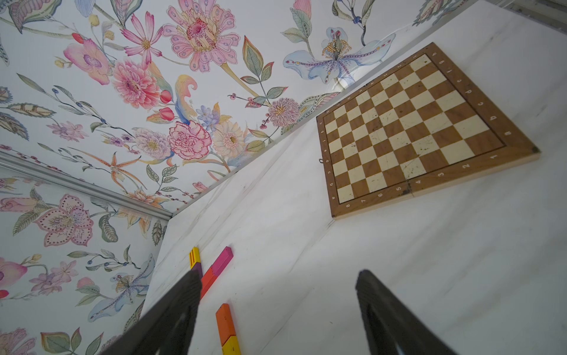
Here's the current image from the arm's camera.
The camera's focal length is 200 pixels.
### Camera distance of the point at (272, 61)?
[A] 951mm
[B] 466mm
B

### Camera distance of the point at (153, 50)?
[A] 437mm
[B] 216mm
A

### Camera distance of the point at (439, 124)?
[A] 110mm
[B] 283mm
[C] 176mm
B

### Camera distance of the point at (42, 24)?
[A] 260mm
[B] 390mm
B

